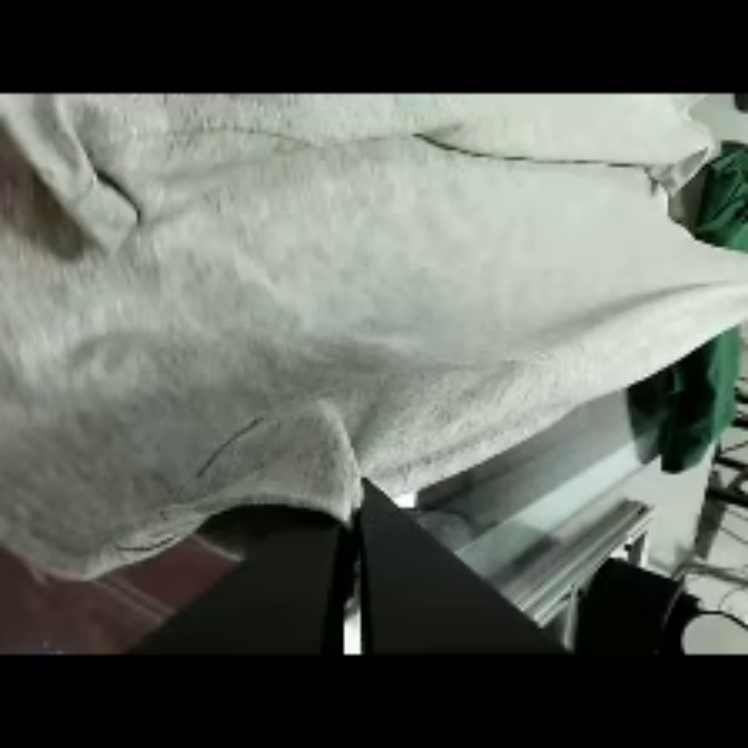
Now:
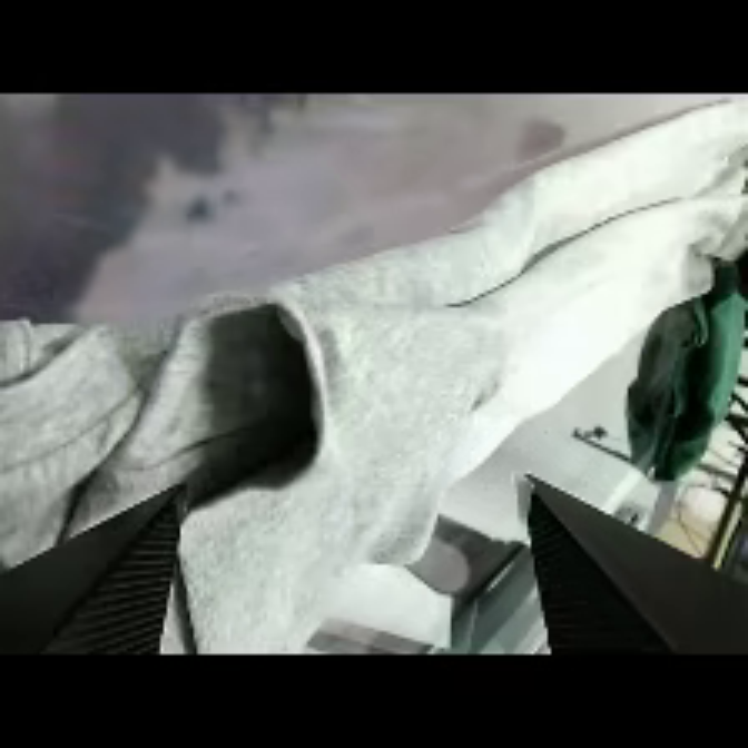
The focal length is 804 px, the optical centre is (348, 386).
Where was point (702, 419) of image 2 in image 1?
[704, 397]
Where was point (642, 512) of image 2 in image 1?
[652, 511]
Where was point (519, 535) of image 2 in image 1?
[500, 435]
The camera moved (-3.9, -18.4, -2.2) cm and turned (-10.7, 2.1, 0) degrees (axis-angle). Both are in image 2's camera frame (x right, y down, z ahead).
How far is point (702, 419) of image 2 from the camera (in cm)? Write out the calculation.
Match in image 1: (704, 397)
Lens distortion: small
With the camera's turn undone = (704, 397) rotated by (10.7, -2.1, 0) degrees = (674, 246)
Parallax in y = 246 - 419 = -173 px
Pixels from centre = 246 - 386 = -140 px
Depth = (focal length * move down - pixels from centre * move ahead) / parallax = (804 * (-18.4) - (-140) * (-2.2)) / (-173) = (-14793.6 - 308) / (-173) = -15101.6 / (-173) = 87.3 cm
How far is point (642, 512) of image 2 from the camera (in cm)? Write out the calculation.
Match in image 1: (652, 511)
Lens distortion: small
With the camera's turn undone = (652, 511) rotated by (10.7, -2.1, 0) degrees = (616, 359)
Parallax in y = 359 - 512 = -153 px
Pixels from centre = 359 - 386 = -27 px
Depth = (focal length * move down - pixels from centre * move ahead) / parallax = (804 * (-18.4) - (-27) * (-2.2)) / (-153) = (-14793.6 - 59.4) / (-153) = -14853 / (-153) = 97.1 cm
